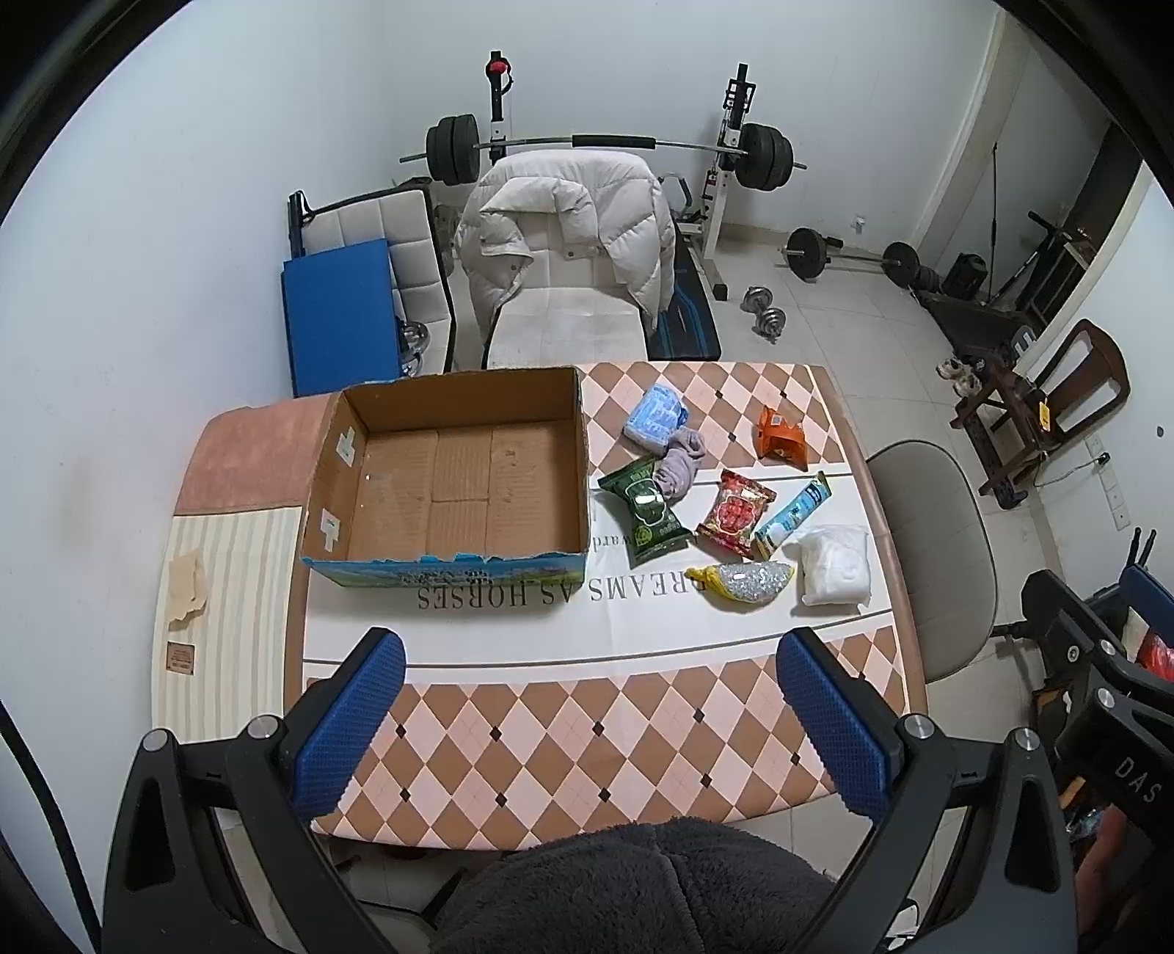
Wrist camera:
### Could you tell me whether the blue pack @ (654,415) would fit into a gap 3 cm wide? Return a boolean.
false

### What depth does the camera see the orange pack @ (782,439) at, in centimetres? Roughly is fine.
approx. 63 cm

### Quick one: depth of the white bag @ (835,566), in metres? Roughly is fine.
approx. 0.52 m

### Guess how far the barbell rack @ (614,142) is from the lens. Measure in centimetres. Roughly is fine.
approx. 142 cm

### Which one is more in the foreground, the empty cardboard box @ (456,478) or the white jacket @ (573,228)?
the empty cardboard box

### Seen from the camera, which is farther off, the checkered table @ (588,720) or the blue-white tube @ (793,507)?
the blue-white tube

